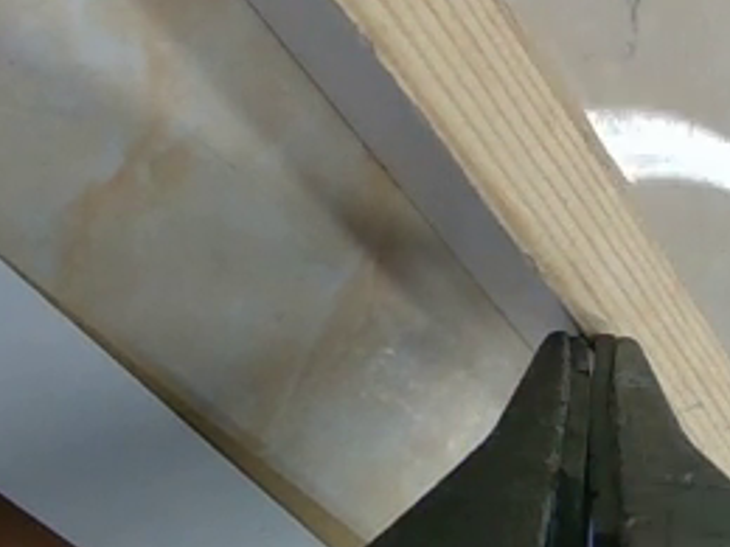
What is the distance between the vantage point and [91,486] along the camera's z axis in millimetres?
131

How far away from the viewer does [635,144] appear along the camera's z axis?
0.168m

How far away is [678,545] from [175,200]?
7.0cm

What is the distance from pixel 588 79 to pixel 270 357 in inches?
2.18

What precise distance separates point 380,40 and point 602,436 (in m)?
0.043

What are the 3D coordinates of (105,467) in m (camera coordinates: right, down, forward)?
(-0.025, 0.019, 0.131)

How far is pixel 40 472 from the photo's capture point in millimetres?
128

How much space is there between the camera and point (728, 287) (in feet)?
0.627

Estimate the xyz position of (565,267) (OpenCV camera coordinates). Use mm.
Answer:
(23, -1, 138)

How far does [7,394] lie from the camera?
0.404 ft

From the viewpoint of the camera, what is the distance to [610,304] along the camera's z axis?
0.144 m

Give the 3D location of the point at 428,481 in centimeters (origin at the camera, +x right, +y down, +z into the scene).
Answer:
(0.9, 2.8, 16.5)

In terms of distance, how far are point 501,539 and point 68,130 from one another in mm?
63

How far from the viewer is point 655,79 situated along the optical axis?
0.167 m

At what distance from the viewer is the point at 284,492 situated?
5.98 inches

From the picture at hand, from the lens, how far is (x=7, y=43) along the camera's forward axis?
0.118 metres

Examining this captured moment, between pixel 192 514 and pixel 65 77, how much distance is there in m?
0.049

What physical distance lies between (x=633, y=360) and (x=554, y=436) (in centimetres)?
2.6
